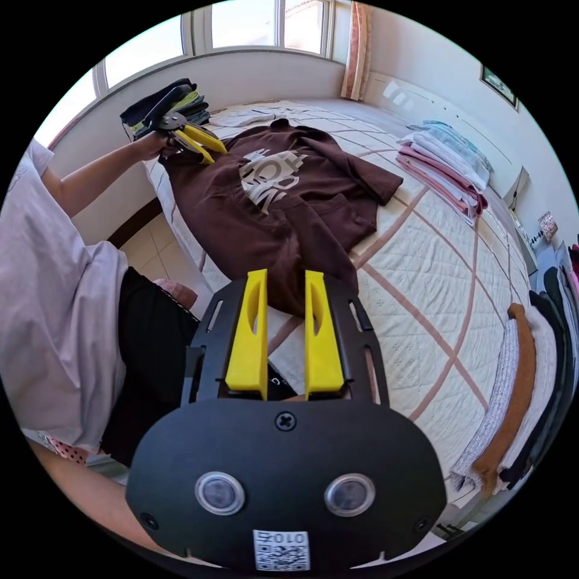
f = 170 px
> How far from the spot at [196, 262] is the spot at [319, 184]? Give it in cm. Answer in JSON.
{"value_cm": 26.0}
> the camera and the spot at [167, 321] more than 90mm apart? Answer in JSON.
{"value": true}
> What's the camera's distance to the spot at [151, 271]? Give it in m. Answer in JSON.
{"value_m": 0.883}
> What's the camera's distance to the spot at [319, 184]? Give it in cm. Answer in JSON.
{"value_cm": 24.5}
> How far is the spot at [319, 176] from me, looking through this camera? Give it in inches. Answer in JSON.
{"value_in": 10.1}
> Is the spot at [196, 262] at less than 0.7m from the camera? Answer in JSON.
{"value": true}
